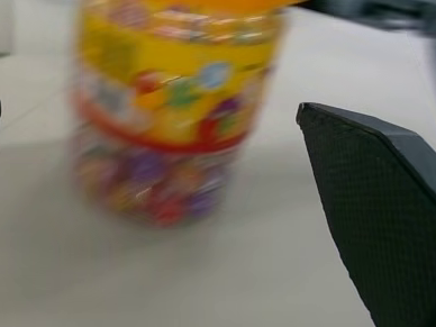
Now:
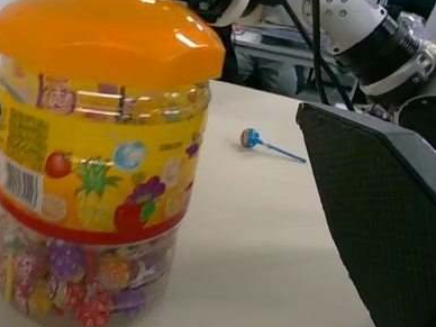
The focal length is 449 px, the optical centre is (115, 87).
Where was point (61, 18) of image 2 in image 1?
out of view
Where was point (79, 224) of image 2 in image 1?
[161, 135]
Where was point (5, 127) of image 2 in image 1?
[98, 45]
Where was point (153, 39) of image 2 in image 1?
out of view
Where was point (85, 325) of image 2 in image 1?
[158, 222]
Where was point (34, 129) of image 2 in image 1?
[127, 47]
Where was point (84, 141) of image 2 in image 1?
[172, 60]
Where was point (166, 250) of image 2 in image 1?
[233, 161]
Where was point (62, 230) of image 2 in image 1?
[145, 140]
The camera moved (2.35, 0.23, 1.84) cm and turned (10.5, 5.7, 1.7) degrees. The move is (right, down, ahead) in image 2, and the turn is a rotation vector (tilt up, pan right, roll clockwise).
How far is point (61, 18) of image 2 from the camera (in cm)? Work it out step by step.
Same point in image 1: out of view, so can't triangulate
Estimated depth: about 23.3 cm
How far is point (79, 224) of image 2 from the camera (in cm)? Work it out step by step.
Same point in image 1: (161, 135)
Lens distortion: small
Without the rotation = (161, 135) rotated by (-10.5, -5.7, -1.7) degrees = (120, 220)
Disparity in x = 120 - 79 = 41 px
Pixels from centre = 120 - 115 = 5 px
Depth = (focal length * move right - pixels from centre * move ahead) / disparity = (449 * 2.35 - 5 * 1.84) / 41 = (1055.15 - 9.2) / 41 = 1045.95 / 41 = 25.5 cm
